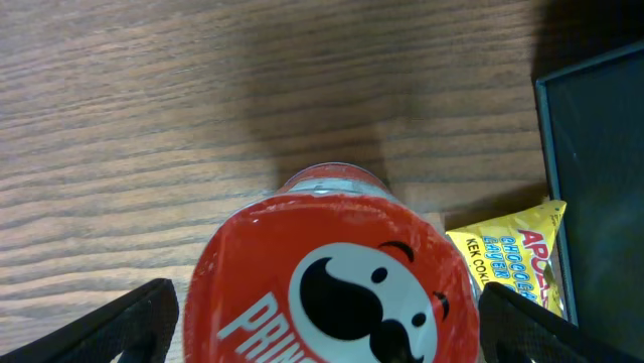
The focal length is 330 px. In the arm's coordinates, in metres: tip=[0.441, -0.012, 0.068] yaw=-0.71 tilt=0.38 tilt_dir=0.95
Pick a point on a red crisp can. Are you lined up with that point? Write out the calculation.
Red crisp can: at (329, 282)
Spot straight below the gripper: (321, 297)
Gap right in the picture ≈ 0.003 m
Gap up in the picture ≈ 0.013 m
Picture right, in the arm's axes = (cos(yaw), sin(yaw)) = (cos(-0.71), sin(-0.71)) = (0.758, -0.652)
Picture up, in the arm's axes = (-sin(yaw), cos(yaw)) = (0.652, 0.758)
Move = gap right × picture right + gap up × picture up = 0.003 × (0.758, -0.652) + 0.013 × (0.652, 0.758) = (0.011, 0.008) m
Goal = tip + move = (0.441, -0.012) + (0.011, 0.008) = (0.452, -0.004) m
Distance to move = √(0.011² + 0.008²) = 0.014 m
Lined up (within 0.02 m)? 0.014 < 0.02, so yes
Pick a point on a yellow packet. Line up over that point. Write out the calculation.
Yellow packet: at (504, 245)
Spot straight below the gripper: (321, 297)
Gap right in the picture ≈ 0.081 m
Gap up in the picture ≈ 0.001 m
Picture right, in the arm's axes = (cos(yaw), sin(yaw)) = (cos(-0.71), sin(-0.71)) = (0.758, -0.652)
Picture up, in the arm's axes = (-sin(yaw), cos(yaw)) = (0.652, 0.758)
Move = gap right × picture right + gap up × picture up = 0.081 × (0.758, -0.652) + 0.001 × (0.652, 0.758) = (0.062, -0.052) m
Goal = tip + move = (0.441, -0.012) + (0.062, -0.052) = (0.503, -0.064) m
Distance to move = √(0.062² + (-0.052)²) = 0.081 m
Lined up already (within 0.02 m)? 0.081 ≥ 0.02, so no
